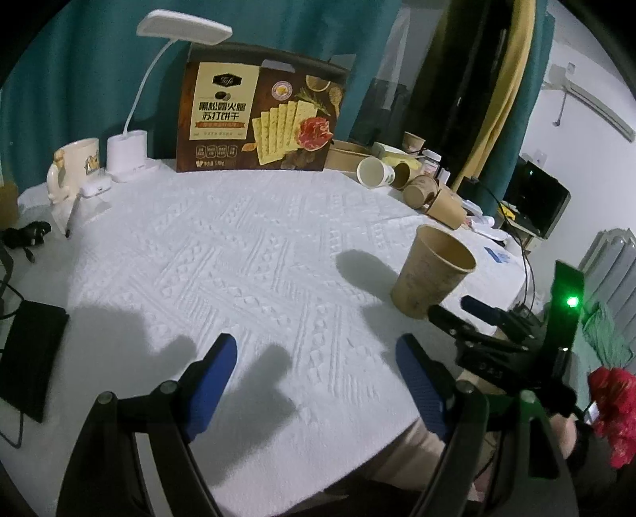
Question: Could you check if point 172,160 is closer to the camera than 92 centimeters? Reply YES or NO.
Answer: YES.

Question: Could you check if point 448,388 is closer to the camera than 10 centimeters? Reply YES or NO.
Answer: YES.

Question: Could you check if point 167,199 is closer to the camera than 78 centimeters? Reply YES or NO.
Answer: YES.

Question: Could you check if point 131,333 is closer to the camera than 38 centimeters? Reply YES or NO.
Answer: YES.

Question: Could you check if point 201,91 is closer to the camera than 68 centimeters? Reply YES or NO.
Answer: YES.

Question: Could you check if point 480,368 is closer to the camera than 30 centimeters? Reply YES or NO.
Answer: YES.

